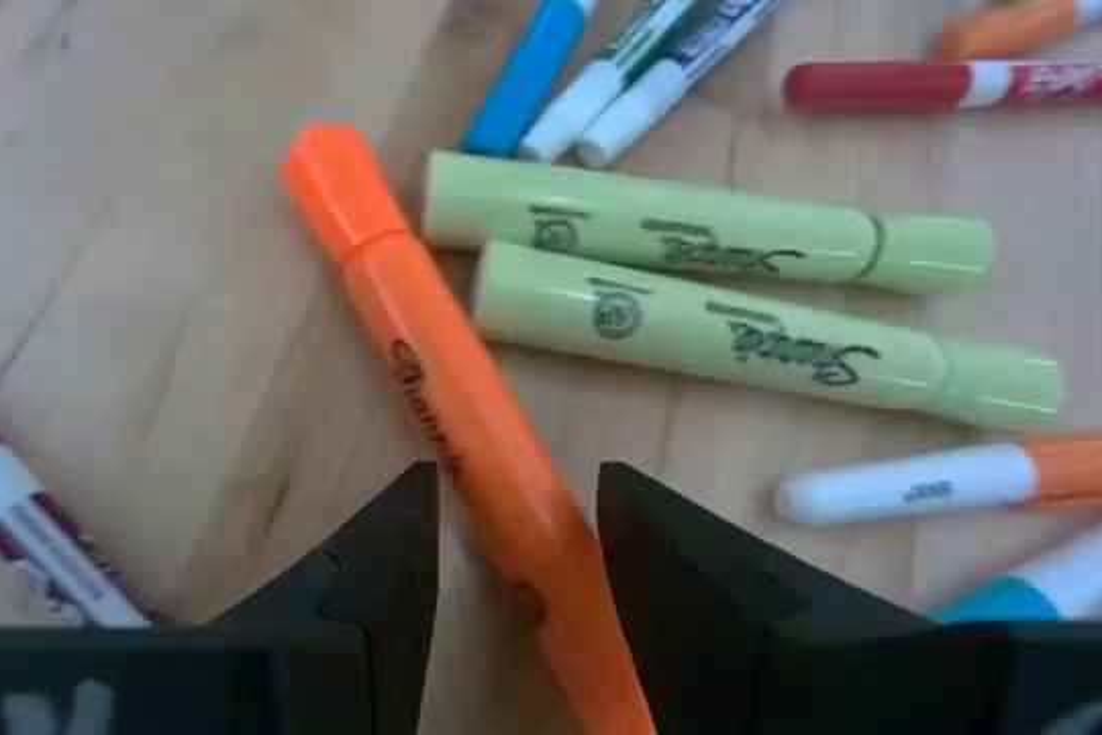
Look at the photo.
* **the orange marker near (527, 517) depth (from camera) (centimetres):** 10.5
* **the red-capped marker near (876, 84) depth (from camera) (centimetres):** 15.7
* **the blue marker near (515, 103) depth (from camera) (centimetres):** 14.0
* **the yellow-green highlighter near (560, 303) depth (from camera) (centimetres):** 11.8
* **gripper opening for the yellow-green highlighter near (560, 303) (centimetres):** 1.6
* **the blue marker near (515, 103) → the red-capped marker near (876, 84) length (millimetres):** 91
